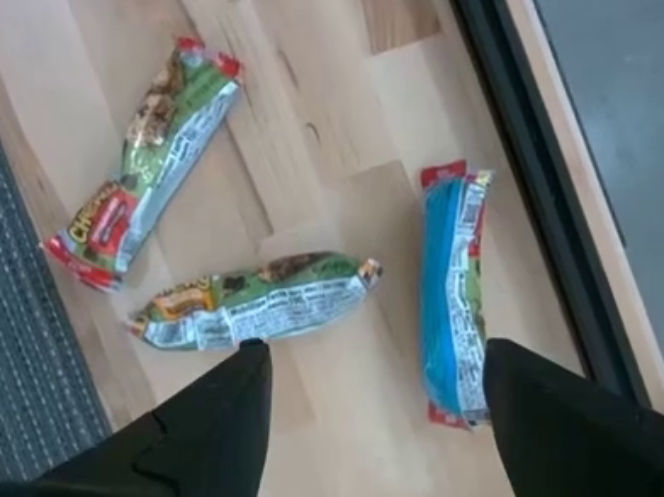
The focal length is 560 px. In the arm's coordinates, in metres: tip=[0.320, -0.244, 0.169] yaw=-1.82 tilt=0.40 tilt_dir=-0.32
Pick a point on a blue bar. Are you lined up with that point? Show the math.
Blue bar: pixel (454, 290)
Where the gripper would land: (350, 324)
Gap right in the image: about 0.048 m
Gap up in the image: about 0.017 m
Image right, in the arm's axes = (cos(yaw), sin(yaw)) = (cos(-1.82), sin(-1.82)) = (-0.247, -0.969)
Image up, in the arm's axes = (-sin(yaw), cos(yaw)) = (0.969, -0.247)
Move = gap right * image right + gap up * image up = 0.048 * (-0.247, -0.969) + 0.017 * (0.969, -0.247) = (0.005, -0.051) m
Target = tip + move = (0.320, -0.244) + (0.005, -0.051) = (0.325, -0.295) m
Distance to move = sqrt(0.005^2 + (-0.051)^2) = 0.051 m
Lined up (within 0.02 m)? 0.051 >= 0.02, so no
